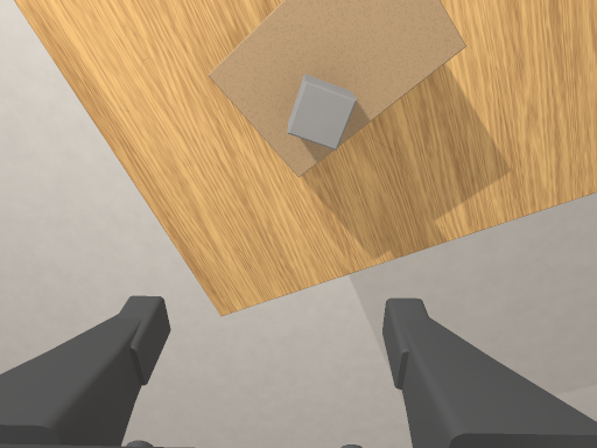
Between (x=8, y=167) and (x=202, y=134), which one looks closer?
(x=202, y=134)

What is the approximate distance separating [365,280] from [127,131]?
3.732 ft

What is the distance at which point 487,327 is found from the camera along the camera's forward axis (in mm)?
1470

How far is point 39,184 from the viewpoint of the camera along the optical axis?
1205 millimetres

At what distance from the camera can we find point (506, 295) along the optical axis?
4.592 feet

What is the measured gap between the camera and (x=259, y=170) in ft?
1.166

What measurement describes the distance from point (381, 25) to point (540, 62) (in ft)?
0.540

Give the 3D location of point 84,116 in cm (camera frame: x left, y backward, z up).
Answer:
(61.1, -110.6, 30.8)

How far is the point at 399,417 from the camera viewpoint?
171.6 centimetres

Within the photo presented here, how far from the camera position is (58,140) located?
113.9cm

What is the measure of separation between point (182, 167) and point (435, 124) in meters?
0.228

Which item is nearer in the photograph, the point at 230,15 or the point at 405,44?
the point at 405,44

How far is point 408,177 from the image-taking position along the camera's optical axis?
1.174 ft

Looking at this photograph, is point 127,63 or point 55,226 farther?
point 55,226

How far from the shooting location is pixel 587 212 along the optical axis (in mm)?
1243

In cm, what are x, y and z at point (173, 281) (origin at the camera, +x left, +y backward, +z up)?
(44.6, -137.6, -20.5)

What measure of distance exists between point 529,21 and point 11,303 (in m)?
1.733
